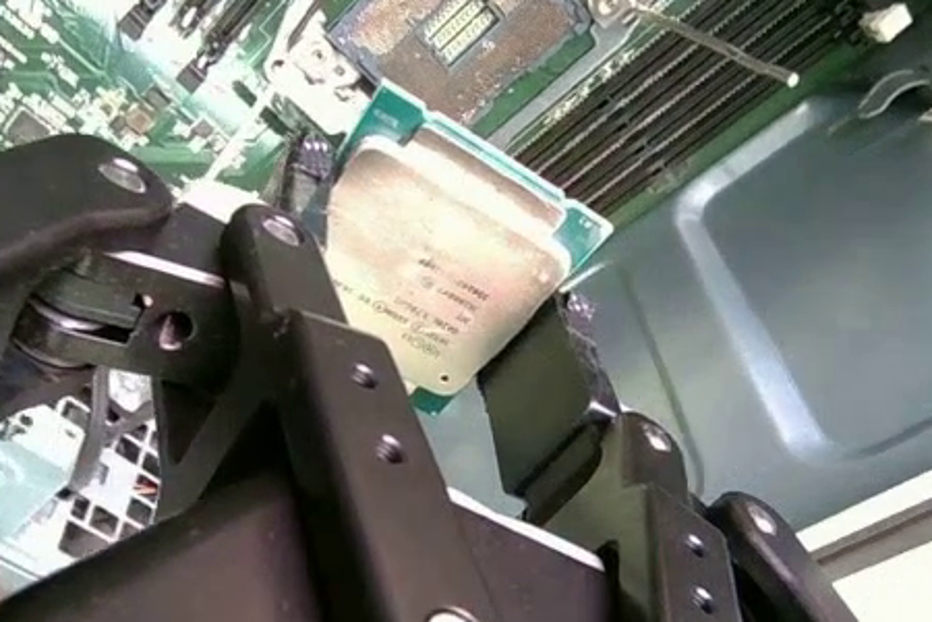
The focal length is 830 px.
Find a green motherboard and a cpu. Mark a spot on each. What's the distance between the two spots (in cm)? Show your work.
Green motherboard: at (44, 21), depth ≈ 23.8 cm
Cpu: at (446, 270), depth ≈ 14.7 cm
Difference in the image plane ≈ 14.2 cm
Depth difference = 23.8 - 14.7 = 9.1 cm
Total distance = √(difference in the image plane² + depth difference²) = √(14.2² + 9.1²) = 16.9 cm
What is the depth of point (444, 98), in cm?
25.0
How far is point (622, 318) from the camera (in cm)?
26.1
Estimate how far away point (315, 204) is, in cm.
13.1
